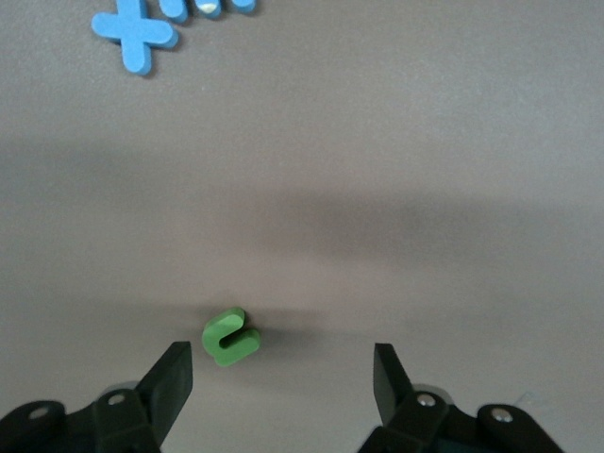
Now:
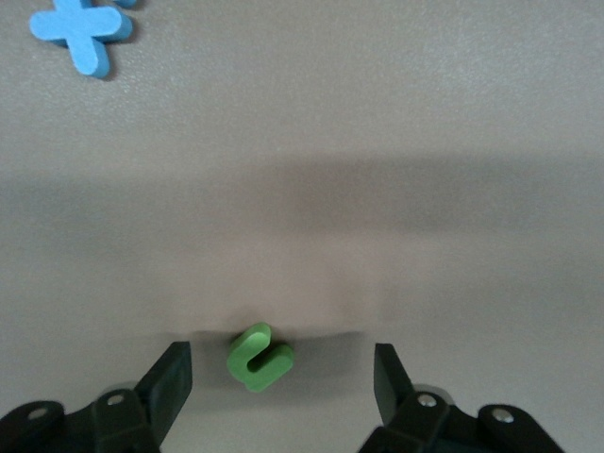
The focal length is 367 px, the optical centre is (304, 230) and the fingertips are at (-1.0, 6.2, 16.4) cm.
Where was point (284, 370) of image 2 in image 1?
[251, 350]
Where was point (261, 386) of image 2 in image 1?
[229, 361]
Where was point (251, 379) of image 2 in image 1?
[220, 354]
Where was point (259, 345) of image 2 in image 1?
[233, 325]
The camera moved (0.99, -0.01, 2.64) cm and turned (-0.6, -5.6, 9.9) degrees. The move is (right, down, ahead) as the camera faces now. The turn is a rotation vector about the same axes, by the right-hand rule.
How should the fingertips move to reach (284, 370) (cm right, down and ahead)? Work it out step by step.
Match in image 1: (251, 350)
Lens distortion: small
Without the rotation = (251, 350) rotated by (0.6, 5.6, -9.9) degrees = (308, 349)
Shift in x = 308 − 284 = 24 px
Pixels from centre = 308 − 304 = 4 px
Depth = (focal length × move right − pixels from centre × move ahead) ÷ shift = (367 × 0.99 − 4 × 2.64) ÷ 24 = (363.33 − 10.56) ÷ 24 = 352.77 ÷ 24 = 14.7 cm
Right of the camera = (x − centre x) × depth ÷ focal length = (284 − 304) × 14.7 ÷ 367 = -0.8 cm
Down from the camera = (y − centre y) × depth ÷ focal length = (370 − 230) × 14.7 ÷ 367 = 5.6 cm
From the fingertips = (right, down, depth) − fingertips = (-0.8, 5.6, 14.7) − (-1.0, 6.2, 16.4) = (0.2, -0.6, -1.7) cm
Is that point where the fingertips would close? yes
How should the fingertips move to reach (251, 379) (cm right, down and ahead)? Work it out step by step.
Match in image 1: (220, 354)
Lens distortion: small
Without the rotation = (220, 354) rotated by (0.6, 5.6, -9.9) degrees = (279, 357)
Shift in x = 279 − 251 = 28 px
Pixels from centre = 279 − 304 = -25 px
Depth = (focal length × move right − pixels from centre × move ahead) ÷ shift = (367 × 0.99 − (-25) × 2.64) ÷ 28 = (363.33 − (-66)) ÷ 28 = 429.33 ÷ 28 = 15.3 cm
Right of the camera = (x − centre x) × depth ÷ focal length = (251 − 304) × 15.3 ÷ 367 = -2.2 cm
Down from the camera = (y − centre y) × depth ÷ focal length = (379 − 230) × 15.3 ÷ 367 = 6.2 cm
From the fingertips = (right, down, depth) − fingertips = (-2.2, 6.2, 15.3) − (-1.0, 6.2, 16.4) = (-1.2, 0.0, -1.1) cm
Is that point where the fingertips would close? yes
